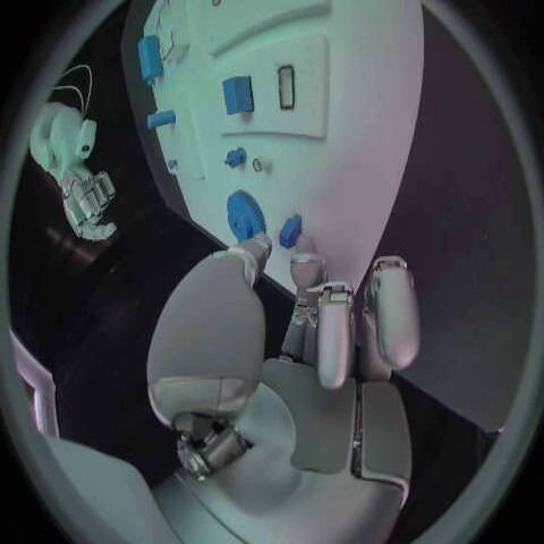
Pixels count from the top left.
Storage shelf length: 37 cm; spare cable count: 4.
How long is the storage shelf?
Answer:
The storage shelf is 37 cm long.
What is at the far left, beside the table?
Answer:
It is a white robotic arm with a jointed hand.
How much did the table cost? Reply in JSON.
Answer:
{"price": null, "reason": "can't tell from the photo"}
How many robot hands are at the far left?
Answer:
There is one robot hand at the far left.
Where along the depth axis is point [322, 164], counting from the camera in inches? Format: JSON
Answer:
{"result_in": 3.7}
How much distance separates the camera from the small blue peg at pixel [290, 230] in inches? Format: JSON
Answer:
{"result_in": 5.1}
